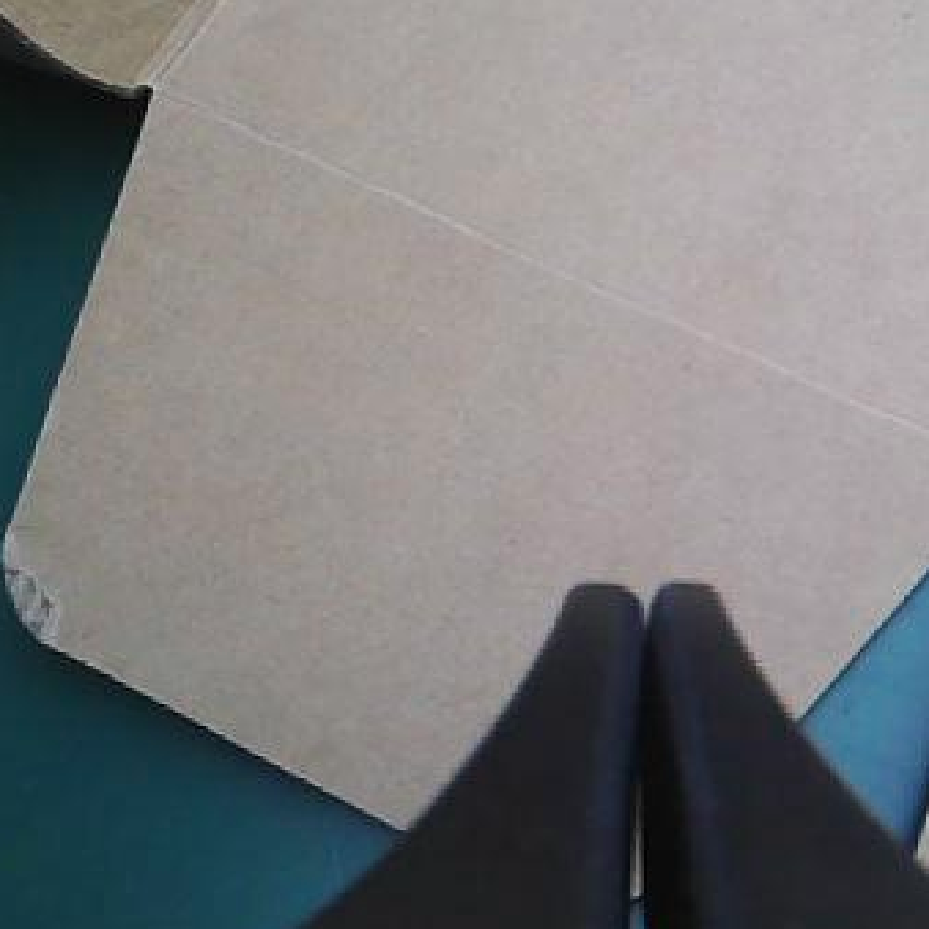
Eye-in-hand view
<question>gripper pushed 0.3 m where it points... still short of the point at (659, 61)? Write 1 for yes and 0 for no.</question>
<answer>0</answer>
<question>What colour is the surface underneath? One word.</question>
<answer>Teal</answer>
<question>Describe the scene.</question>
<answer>A flat piece of greyish-tan cardboard with a crease across it lies on a blue-green surface. Two dark gripper fingers reach in from the bottom, close together over the cardboard. One rounded corner of the cardboard, at the left, looks scuffed.</answer>
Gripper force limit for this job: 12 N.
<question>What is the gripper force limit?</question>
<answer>12 N</answer>
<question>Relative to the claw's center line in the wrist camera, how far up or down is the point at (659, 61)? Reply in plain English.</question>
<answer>Roughly 0.025 m up.</answer>
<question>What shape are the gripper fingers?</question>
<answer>Tapered, narrowing towards the tips</answer>
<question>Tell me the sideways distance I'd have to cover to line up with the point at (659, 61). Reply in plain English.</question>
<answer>Just about 0.005 m right.</answer>
